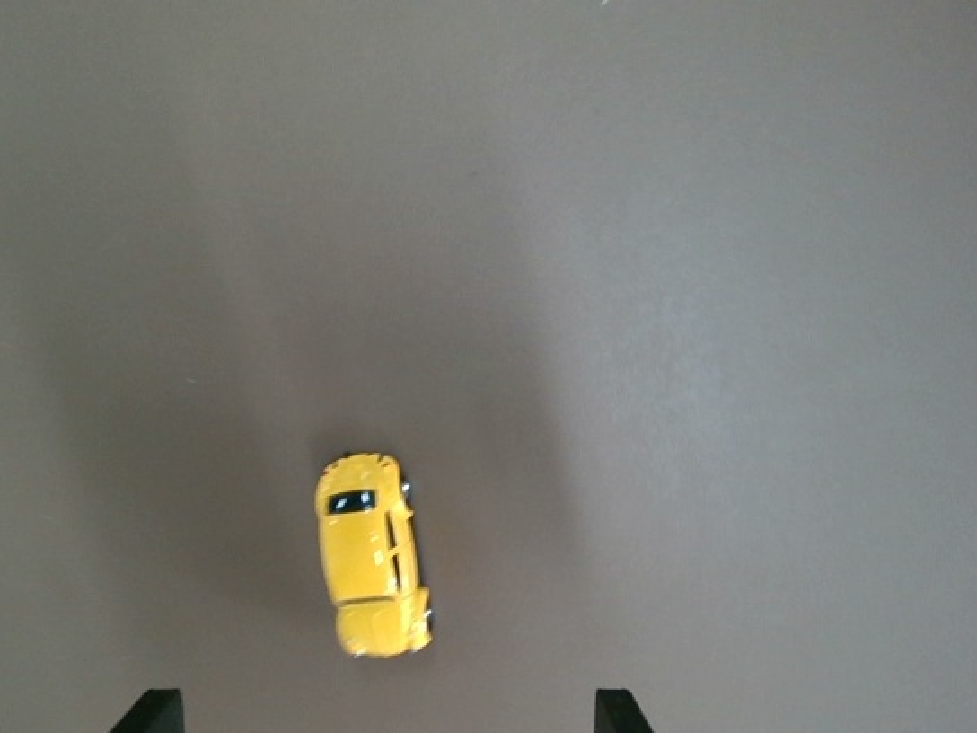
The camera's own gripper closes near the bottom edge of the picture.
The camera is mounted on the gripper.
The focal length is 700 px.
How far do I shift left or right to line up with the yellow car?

1.7cm left

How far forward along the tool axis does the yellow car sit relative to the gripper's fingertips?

roughly 17.1cm

